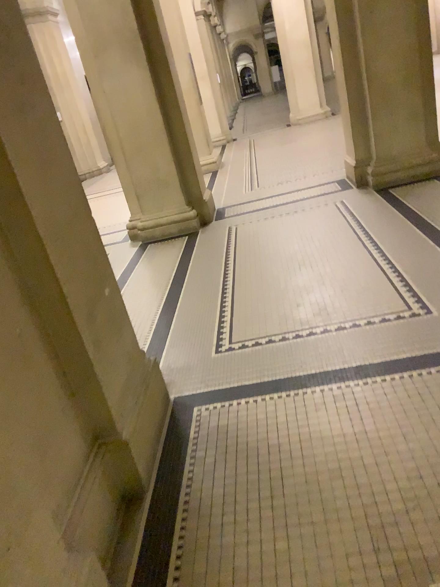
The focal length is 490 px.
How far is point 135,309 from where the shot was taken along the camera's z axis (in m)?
3.67

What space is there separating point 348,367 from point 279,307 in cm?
84

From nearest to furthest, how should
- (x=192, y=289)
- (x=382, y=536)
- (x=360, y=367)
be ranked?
1. (x=382, y=536)
2. (x=360, y=367)
3. (x=192, y=289)

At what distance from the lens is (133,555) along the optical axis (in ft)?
5.44

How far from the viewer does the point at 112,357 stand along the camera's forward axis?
203 cm

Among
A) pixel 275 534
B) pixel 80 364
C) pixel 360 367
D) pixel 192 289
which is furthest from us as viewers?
pixel 192 289

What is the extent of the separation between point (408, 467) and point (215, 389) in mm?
1024

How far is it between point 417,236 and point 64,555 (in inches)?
129

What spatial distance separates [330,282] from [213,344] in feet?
3.18

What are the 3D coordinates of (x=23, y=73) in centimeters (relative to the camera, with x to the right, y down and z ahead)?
(-66, -72, 163)

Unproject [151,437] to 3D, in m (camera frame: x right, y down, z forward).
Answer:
(-0.30, 0.67, 2.17)

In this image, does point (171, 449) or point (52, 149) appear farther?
point (171, 449)

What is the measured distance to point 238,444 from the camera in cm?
205

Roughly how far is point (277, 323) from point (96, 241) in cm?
132

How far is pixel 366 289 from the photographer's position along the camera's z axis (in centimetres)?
310

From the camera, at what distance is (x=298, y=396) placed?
7.42 ft

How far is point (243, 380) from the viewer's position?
249cm

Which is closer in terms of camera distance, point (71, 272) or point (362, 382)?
point (71, 272)

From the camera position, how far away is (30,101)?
1672mm

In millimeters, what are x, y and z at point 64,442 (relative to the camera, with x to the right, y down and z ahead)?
(-526, 528, 1651)

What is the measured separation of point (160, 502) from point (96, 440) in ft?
1.12

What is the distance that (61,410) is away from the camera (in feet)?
5.56
